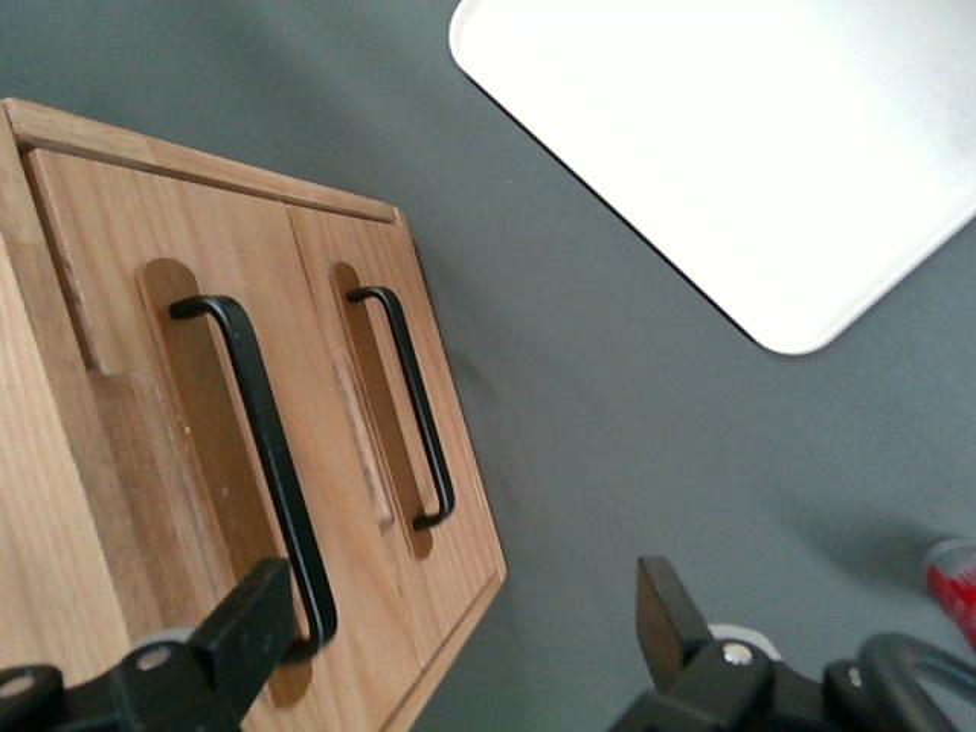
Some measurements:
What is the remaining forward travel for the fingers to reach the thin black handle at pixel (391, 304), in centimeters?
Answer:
Roughly 24.1 cm.
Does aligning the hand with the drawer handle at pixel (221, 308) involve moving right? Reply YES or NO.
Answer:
NO
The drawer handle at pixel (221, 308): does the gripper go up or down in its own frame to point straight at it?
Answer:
Move the gripper up.
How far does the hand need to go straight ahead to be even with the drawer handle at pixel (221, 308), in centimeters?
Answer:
The drawer handle at pixel (221, 308): 10.2 cm.
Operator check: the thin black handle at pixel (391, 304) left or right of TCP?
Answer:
Left, no doubt.
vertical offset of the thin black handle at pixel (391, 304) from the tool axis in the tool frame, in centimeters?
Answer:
The gripper should go 6.4 cm up.
